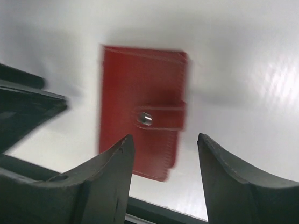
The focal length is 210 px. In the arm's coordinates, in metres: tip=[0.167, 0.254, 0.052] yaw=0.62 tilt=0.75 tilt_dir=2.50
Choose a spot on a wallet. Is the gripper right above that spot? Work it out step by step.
Wallet: pixel (141, 113)
Going straight down, the gripper lands at: (178, 126)
Error right in the picture ~ -0.030 m
Error up in the picture ~ 0.009 m
Picture right, in the arm's axes = (cos(yaw), sin(yaw)) = (cos(0.62), sin(0.62)) = (0.814, 0.581)
Picture up, in the arm's axes = (-sin(yaw), cos(yaw)) = (-0.581, 0.814)
Move = error right * picture right + error up * picture up = -0.030 * (0.814, 0.581) + 0.009 * (-0.581, 0.814) = (-0.030, -0.010) m
Target = tip + move = (0.167, 0.254) + (-0.030, -0.010) = (0.137, 0.244) m
Distance to move = sqrt((-0.030)**2 + (-0.010)**2) = 0.032 m
Lined up (within 0.02 m)? 0.032 >= 0.02, so no
